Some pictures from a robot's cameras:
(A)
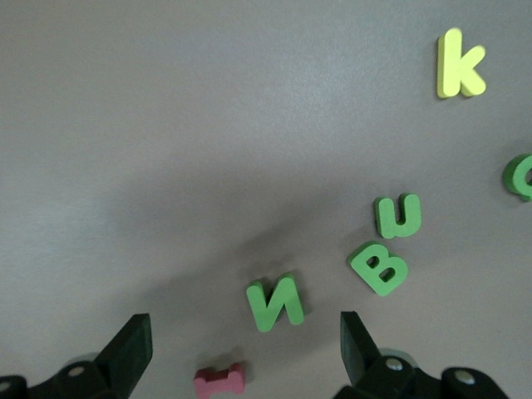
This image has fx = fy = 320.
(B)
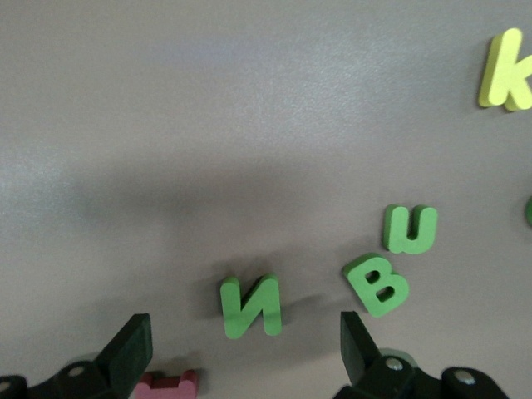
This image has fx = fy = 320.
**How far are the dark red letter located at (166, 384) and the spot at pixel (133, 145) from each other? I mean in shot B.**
about 127 mm

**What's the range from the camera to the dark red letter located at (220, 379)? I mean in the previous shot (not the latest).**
about 204 mm

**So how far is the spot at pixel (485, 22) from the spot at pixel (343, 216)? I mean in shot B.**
about 112 mm

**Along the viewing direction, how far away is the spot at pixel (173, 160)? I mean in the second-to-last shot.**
about 188 mm

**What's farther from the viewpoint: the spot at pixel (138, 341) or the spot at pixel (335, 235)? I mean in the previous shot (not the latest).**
the spot at pixel (335, 235)

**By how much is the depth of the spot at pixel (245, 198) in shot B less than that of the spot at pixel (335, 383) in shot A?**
51 mm

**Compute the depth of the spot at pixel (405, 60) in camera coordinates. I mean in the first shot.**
about 174 mm

